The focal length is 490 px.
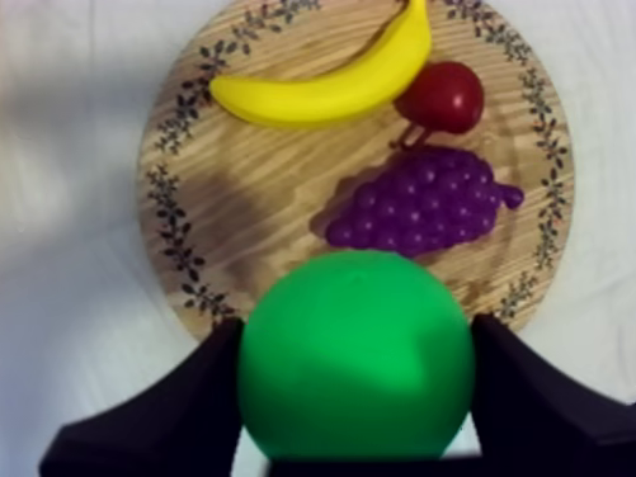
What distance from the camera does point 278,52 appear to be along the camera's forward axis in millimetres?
307

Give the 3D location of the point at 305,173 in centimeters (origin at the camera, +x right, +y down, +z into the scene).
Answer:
(-0.9, -4.5, 33.7)

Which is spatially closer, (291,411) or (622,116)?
(291,411)

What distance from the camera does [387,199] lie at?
30.5 centimetres

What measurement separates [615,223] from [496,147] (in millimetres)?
146

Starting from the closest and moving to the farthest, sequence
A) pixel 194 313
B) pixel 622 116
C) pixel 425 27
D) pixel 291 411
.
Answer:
pixel 291 411
pixel 425 27
pixel 194 313
pixel 622 116

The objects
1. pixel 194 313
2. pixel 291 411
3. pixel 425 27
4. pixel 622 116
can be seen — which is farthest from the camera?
pixel 622 116

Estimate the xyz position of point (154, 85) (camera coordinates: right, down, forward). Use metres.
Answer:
(-0.112, -0.103, 0.309)

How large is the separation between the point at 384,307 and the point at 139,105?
260 mm

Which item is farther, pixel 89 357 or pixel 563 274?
pixel 563 274

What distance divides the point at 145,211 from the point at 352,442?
0.250m

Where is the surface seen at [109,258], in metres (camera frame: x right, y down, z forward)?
(-0.148, 0.014, 0.326)

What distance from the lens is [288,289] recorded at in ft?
0.409

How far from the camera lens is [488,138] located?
0.353 m

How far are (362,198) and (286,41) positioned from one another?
0.381 ft

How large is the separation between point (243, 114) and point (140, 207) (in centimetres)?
9.3

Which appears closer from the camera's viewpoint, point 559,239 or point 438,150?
point 438,150

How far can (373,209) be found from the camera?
1.011 feet

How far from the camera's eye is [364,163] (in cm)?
34.1

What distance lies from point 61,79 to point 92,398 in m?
0.241

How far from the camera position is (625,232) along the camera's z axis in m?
0.389

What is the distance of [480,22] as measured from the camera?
32.6cm

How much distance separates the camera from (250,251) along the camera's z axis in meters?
0.339
